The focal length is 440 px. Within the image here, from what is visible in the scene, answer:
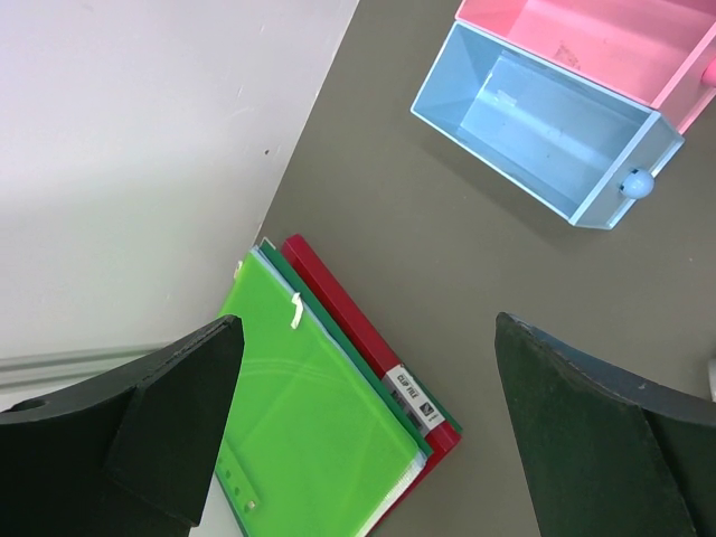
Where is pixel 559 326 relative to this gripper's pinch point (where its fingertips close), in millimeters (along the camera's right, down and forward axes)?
(154, 26, 195)

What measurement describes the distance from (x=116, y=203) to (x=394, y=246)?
1.032ft

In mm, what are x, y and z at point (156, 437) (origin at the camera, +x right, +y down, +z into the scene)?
(-43, 35, 91)

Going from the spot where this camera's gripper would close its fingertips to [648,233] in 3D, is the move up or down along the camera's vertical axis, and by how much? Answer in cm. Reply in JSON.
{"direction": "up", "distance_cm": 4.4}

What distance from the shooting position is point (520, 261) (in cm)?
36.8

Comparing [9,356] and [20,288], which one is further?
[9,356]

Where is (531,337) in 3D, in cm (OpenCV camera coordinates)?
(4.5, 1.8, 11.7)

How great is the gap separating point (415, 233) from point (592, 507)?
1.211 ft

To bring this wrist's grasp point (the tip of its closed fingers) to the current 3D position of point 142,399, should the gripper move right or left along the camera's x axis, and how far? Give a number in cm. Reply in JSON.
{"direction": "left", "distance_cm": 4.5}

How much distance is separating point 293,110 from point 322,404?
354 millimetres

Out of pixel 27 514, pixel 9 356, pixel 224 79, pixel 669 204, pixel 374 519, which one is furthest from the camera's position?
pixel 9 356

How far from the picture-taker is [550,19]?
1.142ft

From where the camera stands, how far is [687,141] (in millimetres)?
289

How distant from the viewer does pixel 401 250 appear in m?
0.456

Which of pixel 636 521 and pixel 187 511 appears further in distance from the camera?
pixel 187 511

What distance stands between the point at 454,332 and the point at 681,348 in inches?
6.93

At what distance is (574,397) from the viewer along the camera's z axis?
91 mm

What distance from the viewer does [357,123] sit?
502 mm

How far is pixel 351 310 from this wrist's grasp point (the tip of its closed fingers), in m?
0.345

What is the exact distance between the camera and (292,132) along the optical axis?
563 mm

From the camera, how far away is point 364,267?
491mm

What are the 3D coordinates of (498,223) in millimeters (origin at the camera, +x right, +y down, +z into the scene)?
(118, -40, 382)

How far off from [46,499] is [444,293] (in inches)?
14.85

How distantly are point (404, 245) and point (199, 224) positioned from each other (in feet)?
0.927

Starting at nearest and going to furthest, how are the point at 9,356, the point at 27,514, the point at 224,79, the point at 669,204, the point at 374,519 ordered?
the point at 27,514 → the point at 669,204 → the point at 374,519 → the point at 224,79 → the point at 9,356

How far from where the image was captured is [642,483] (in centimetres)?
6.8

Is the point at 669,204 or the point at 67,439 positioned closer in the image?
the point at 67,439
